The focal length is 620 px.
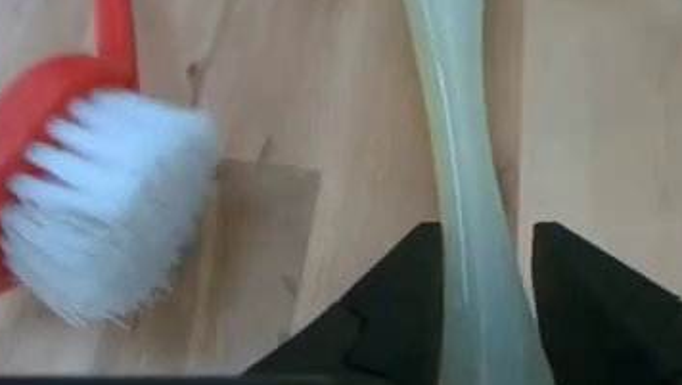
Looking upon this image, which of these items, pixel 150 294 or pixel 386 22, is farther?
pixel 386 22

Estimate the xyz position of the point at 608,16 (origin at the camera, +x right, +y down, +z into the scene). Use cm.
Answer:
(7.1, -4.7, 15.3)

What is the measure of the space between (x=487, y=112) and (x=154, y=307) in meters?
0.083

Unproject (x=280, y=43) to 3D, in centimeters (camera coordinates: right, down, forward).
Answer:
(-1.5, -3.7, 15.6)

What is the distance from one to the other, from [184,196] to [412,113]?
5.5cm

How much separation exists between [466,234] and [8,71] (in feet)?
0.374

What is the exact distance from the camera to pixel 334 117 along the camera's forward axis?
14.5 centimetres

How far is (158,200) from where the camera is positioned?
0.110 meters

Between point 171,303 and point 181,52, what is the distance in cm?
6.2

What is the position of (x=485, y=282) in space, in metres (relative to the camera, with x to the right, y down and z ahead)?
(0.029, 0.018, 0.121)

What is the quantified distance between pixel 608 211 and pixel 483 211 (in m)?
0.029

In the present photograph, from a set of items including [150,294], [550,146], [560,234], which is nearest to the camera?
[560,234]

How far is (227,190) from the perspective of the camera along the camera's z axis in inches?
5.47

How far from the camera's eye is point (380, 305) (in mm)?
75

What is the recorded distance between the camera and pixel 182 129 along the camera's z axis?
4.52 inches

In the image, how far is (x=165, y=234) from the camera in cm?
11.4

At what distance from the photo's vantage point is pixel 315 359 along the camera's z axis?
0.064 m

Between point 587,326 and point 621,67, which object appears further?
point 621,67

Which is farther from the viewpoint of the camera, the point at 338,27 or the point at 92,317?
the point at 338,27

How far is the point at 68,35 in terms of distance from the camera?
0.160m

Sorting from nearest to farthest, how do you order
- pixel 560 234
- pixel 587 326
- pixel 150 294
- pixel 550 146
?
1. pixel 587 326
2. pixel 560 234
3. pixel 150 294
4. pixel 550 146

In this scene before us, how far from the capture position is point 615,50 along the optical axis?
0.487 ft
